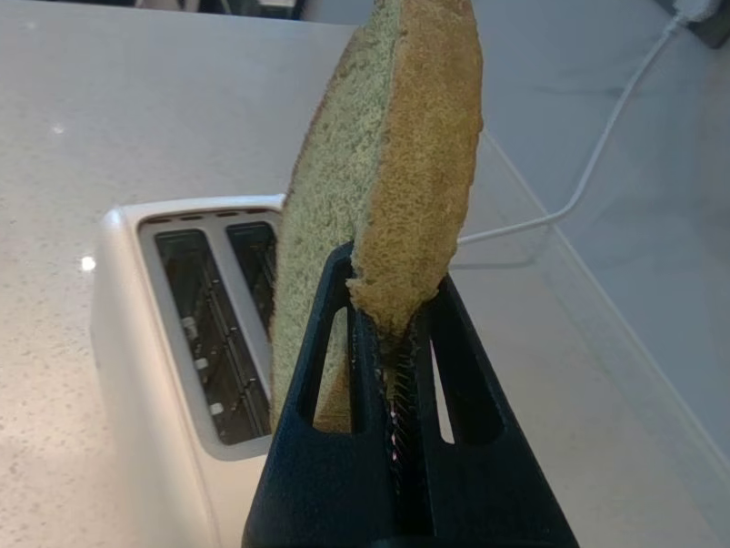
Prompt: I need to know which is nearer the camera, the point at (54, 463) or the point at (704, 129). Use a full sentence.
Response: When the point at (54, 463) and the point at (704, 129) are compared by distance to the camera, the closer is the point at (54, 463).

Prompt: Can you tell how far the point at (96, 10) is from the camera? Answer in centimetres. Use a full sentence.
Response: The distance from the camera to the point at (96, 10) comes out to 68 cm.

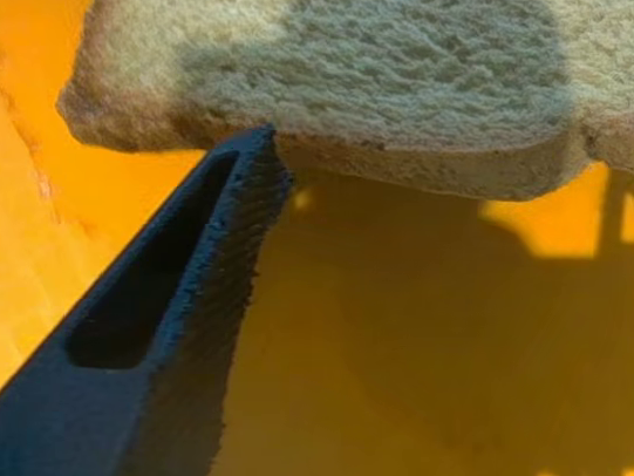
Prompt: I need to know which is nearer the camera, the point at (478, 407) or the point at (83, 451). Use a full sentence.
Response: When the point at (478, 407) and the point at (83, 451) are compared by distance to the camera, the closer is the point at (83, 451).

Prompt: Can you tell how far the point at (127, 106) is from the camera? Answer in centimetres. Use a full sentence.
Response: The distance from the camera to the point at (127, 106) comes out to 14 cm.

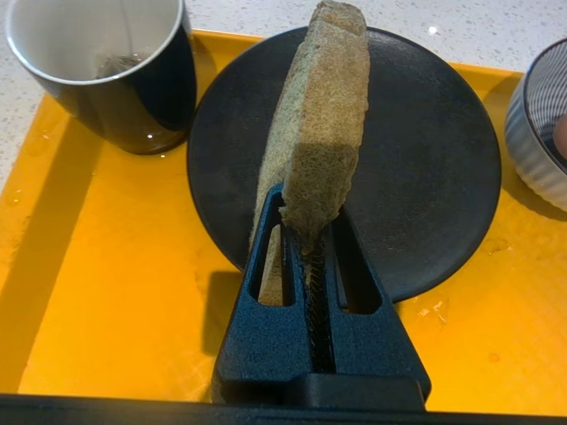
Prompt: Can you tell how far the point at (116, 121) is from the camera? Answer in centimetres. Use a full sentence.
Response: The distance from the camera to the point at (116, 121) comes out to 21 cm.

